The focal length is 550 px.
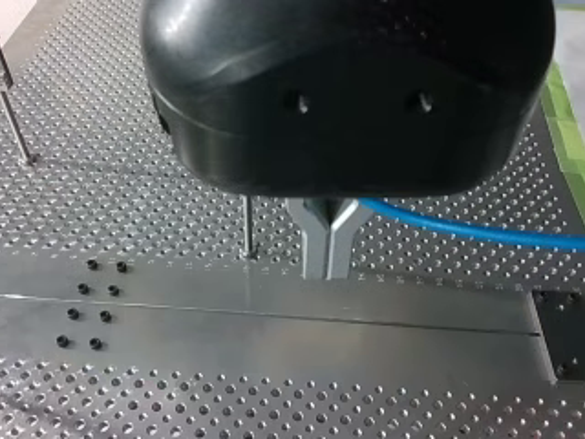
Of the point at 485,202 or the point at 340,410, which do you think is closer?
the point at 340,410

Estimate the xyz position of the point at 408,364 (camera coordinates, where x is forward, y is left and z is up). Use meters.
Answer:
(0.507, -0.106, -0.133)

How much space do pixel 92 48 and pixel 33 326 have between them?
19.59 inches

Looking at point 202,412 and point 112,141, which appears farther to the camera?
point 112,141

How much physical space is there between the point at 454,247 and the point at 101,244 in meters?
0.38

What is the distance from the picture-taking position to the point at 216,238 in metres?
0.60

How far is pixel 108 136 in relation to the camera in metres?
0.71

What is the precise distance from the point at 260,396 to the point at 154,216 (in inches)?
9.68

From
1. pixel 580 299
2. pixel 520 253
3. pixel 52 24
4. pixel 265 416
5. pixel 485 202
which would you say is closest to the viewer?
pixel 265 416

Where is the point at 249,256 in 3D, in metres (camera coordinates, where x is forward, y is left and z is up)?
(0.587, 0.046, -0.040)

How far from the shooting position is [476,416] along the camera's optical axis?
18.74 inches

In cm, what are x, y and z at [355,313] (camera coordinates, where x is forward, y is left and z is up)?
(54.3, -6.2, -9.2)

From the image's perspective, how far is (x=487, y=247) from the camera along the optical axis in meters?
0.61

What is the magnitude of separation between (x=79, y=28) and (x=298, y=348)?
665 millimetres

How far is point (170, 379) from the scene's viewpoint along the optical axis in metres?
0.49

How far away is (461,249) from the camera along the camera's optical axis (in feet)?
1.99

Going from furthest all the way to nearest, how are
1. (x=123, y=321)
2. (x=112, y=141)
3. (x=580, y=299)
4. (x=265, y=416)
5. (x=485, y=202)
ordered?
(x=112, y=141) → (x=485, y=202) → (x=580, y=299) → (x=123, y=321) → (x=265, y=416)

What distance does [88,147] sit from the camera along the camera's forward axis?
69.7cm

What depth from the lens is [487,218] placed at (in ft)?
2.10

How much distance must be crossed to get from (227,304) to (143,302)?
8.2 cm

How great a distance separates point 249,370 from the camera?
0.50 meters

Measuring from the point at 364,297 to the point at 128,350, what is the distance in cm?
23.2

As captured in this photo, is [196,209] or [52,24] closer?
[196,209]
